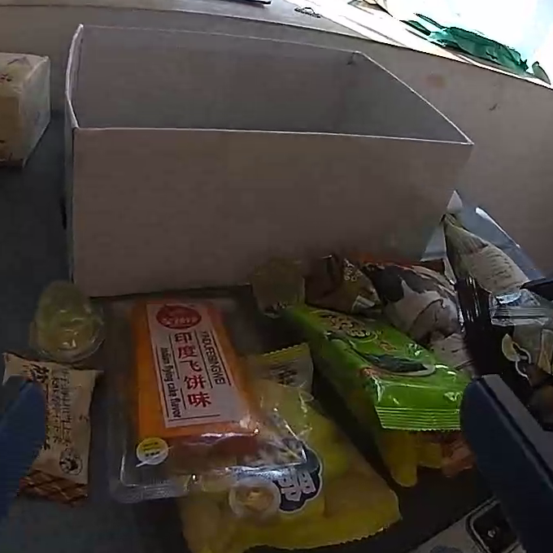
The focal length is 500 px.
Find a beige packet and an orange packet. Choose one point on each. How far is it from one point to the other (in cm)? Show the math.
Beige packet: pixel (57, 476), depth ~ 20.3 cm
Orange packet: pixel (188, 367), depth ~ 23.9 cm
Offset across the image ~ 7.8 cm
Depth offset = 23.9 - 20.3 = 3.6 cm
Distance = sqrt(offset across the image**2 + depth offset**2) = sqrt(7.8**2 + 3.6**2) = 8.6 cm
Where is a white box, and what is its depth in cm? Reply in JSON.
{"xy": [215, 154], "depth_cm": 27.0}
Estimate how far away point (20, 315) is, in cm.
28.0
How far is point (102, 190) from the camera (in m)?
0.260
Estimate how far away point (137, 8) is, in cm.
47.6
